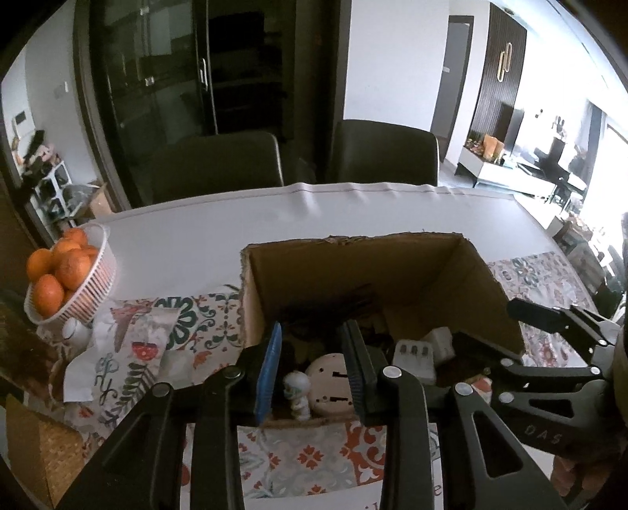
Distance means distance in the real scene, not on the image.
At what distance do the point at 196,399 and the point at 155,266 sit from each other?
41.1 centimetres

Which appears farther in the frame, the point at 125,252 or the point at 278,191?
the point at 278,191

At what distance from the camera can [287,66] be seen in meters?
1.051

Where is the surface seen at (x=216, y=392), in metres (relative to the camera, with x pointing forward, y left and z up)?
(0.064, 0.030, -0.039)

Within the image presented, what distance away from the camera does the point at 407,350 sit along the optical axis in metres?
0.249

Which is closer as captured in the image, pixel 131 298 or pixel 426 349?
pixel 426 349

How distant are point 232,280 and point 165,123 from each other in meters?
1.359

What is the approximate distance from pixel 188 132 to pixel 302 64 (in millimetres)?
796

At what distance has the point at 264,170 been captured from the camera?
0.562 metres

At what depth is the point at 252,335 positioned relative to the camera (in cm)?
17.1

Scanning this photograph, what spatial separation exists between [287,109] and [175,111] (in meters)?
0.701

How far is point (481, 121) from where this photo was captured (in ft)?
5.962

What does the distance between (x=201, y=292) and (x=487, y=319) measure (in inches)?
15.32

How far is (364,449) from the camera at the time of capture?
0.215 m

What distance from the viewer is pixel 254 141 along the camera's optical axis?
531 mm

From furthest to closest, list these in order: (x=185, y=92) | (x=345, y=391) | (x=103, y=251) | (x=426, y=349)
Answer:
(x=185, y=92) > (x=103, y=251) > (x=426, y=349) > (x=345, y=391)

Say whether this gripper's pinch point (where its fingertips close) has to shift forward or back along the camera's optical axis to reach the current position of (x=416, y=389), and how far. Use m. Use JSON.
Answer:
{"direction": "back", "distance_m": 0.066}

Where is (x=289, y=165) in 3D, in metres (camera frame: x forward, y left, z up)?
(1.606, 0.156, 0.717)

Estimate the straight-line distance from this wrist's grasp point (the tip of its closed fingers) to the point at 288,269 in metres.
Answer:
0.111

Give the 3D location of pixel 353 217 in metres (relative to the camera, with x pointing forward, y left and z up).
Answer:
(0.487, -0.088, 0.103)

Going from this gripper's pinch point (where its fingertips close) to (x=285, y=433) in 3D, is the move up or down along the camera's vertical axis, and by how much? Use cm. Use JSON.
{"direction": "down", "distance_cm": 15.7}

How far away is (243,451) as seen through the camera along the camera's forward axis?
8.24 inches

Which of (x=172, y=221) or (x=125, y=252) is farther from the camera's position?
(x=172, y=221)

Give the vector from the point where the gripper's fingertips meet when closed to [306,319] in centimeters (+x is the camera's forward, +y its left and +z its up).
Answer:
(15.8, 0.6, -2.9)

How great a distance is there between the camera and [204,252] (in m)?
0.409

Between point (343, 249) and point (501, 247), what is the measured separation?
1.604ft

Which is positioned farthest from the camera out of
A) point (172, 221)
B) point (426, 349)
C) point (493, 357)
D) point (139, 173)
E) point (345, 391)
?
point (139, 173)
